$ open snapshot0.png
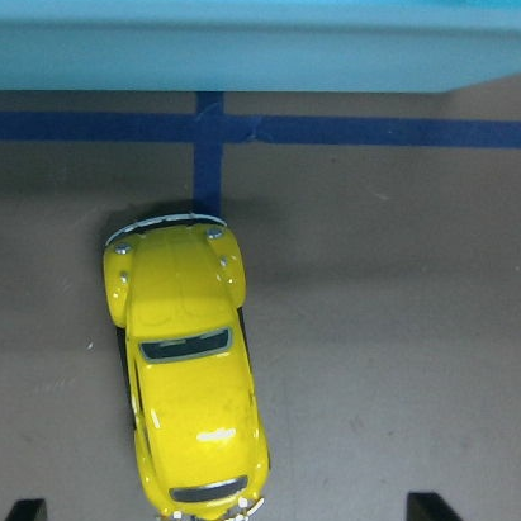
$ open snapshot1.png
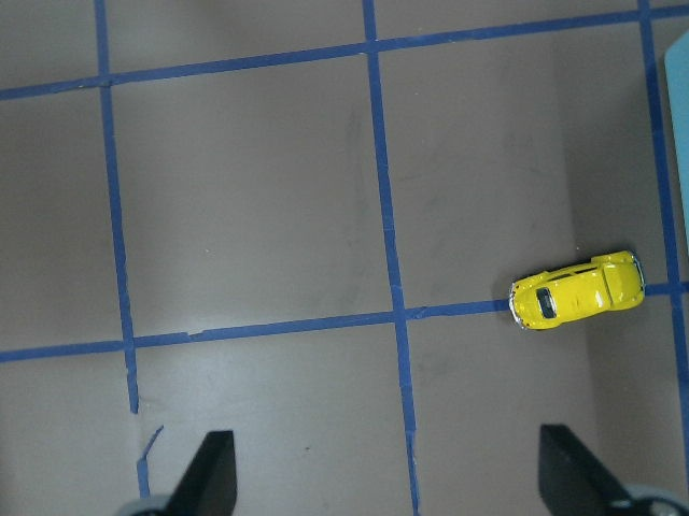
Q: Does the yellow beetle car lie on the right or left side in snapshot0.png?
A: left
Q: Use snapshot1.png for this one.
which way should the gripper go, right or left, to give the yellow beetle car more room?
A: left
